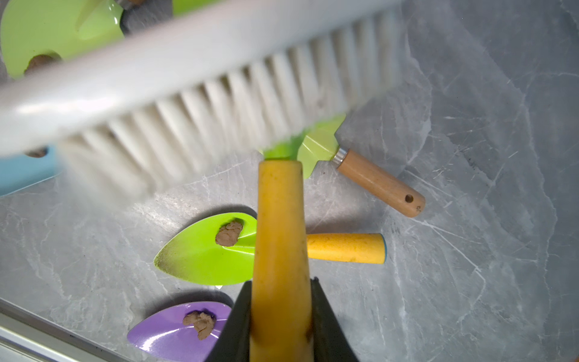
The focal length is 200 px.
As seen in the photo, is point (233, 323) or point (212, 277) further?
point (212, 277)

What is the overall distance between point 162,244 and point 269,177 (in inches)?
7.25

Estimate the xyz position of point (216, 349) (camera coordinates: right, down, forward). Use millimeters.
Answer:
(-20, 48, 60)

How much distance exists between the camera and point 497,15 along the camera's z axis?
7.55 inches

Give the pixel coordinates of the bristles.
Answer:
(219, 125)

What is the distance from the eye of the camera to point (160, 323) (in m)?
0.204

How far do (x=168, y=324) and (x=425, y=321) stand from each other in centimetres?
29.3

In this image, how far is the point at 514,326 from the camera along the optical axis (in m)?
0.258

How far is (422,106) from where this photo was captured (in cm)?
20.0

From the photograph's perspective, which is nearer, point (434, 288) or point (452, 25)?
point (452, 25)

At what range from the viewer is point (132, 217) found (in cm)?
19.7

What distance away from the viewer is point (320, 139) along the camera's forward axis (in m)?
0.190

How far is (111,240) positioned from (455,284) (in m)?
0.380

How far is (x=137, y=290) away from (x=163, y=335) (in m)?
0.051

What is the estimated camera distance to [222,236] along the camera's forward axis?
19.6cm

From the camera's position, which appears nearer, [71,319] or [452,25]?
[452,25]

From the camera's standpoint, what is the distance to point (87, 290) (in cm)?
20.6

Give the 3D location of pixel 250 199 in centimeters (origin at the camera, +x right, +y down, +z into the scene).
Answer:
(-3.3, 2.1, 20.3)
